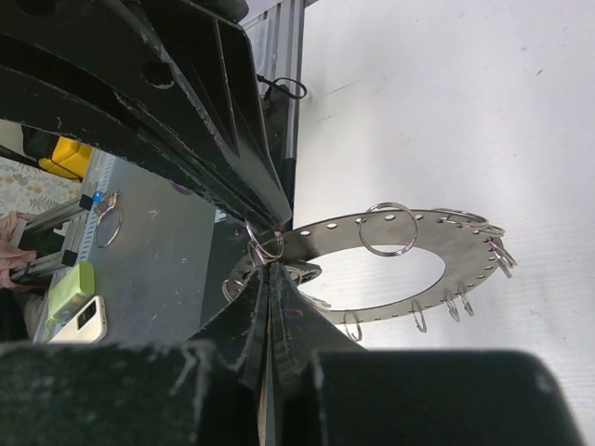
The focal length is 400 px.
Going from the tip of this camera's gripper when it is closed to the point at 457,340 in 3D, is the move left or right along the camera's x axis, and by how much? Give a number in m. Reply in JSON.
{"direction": "right", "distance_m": 0.141}

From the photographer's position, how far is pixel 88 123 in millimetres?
112

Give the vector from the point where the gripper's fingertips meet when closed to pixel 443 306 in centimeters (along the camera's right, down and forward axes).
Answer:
(13.6, 5.3, 20.2)

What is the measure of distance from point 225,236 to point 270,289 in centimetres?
43.2

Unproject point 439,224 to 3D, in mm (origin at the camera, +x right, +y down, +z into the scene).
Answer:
(55, 1, 160)

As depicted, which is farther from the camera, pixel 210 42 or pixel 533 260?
pixel 533 260

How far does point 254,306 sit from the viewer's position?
0.100 meters

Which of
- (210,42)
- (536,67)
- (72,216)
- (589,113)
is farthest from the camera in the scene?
(72,216)

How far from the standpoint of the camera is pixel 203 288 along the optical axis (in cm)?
52.7

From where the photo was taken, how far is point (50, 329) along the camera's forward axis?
0.706 m

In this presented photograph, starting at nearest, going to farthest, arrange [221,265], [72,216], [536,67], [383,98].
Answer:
[536,67], [383,98], [221,265], [72,216]

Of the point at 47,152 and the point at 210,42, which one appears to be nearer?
the point at 210,42

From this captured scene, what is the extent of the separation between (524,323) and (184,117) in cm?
30.4

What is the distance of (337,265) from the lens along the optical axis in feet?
1.400

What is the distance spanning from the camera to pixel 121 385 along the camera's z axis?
0.030 meters

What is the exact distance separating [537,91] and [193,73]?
0.363 m

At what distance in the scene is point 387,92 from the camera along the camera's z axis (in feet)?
1.586

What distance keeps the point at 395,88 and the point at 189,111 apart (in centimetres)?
40.9

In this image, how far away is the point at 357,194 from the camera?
1.471 ft

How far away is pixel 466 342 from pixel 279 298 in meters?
0.275

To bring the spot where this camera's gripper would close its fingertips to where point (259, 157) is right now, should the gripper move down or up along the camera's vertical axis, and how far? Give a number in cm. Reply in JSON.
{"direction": "up", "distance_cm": 4.5}

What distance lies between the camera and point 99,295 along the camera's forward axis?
2.168 ft

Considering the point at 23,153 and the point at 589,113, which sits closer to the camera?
the point at 589,113

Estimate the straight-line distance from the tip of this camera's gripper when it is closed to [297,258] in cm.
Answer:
2.1

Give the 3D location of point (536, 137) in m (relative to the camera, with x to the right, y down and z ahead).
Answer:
(0.211, -0.076, 0.366)

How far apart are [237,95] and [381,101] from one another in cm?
36.0

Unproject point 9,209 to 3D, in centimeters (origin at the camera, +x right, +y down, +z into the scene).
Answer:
(-160.6, -7.5, 212.9)
